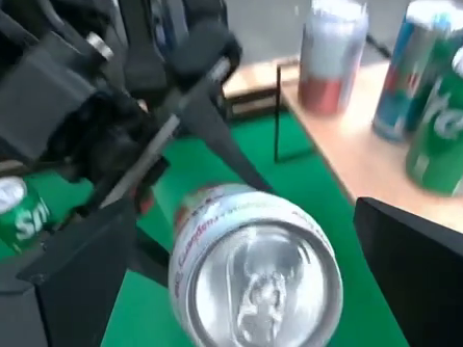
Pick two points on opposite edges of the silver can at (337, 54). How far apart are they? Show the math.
Real size: about 6.2 cm
Opposite edges: (302, 46), (360, 60)
Apparent size = sqrt((360 - 302)^2 + (60 - 46)^2) = 60 px
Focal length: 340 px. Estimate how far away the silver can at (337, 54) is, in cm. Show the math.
Depth = focal length * real size / apparent size = 340 * 6.2 / 60 = 35.1 cm
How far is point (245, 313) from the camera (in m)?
0.11
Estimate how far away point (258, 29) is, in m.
2.61
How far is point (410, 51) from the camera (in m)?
0.30
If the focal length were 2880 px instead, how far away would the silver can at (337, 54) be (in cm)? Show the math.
Depth = focal length * real size / apparent size = 2880 * 6.2 / 60 = 297.6 cm
